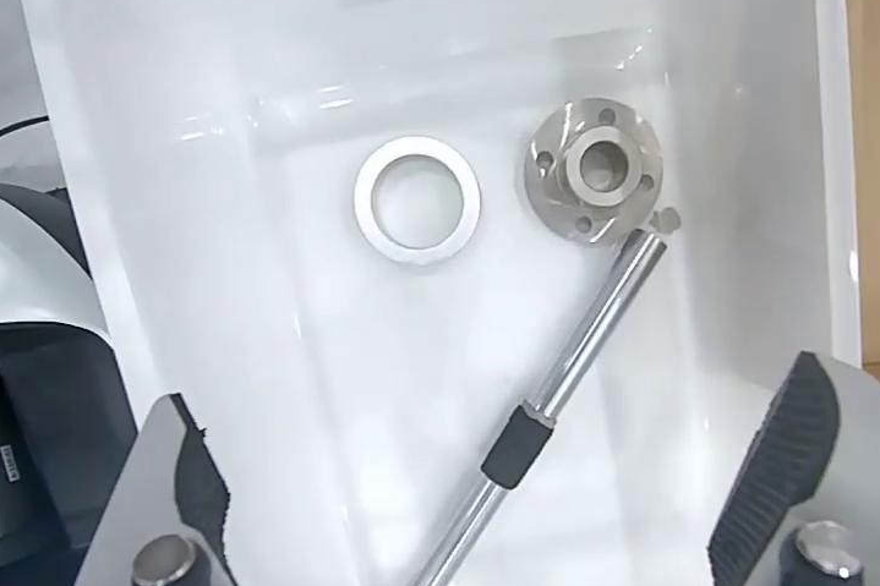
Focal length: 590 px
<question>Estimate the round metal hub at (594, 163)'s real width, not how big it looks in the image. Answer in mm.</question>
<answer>59 mm</answer>
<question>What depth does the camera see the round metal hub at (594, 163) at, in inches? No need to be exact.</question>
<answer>9 in</answer>
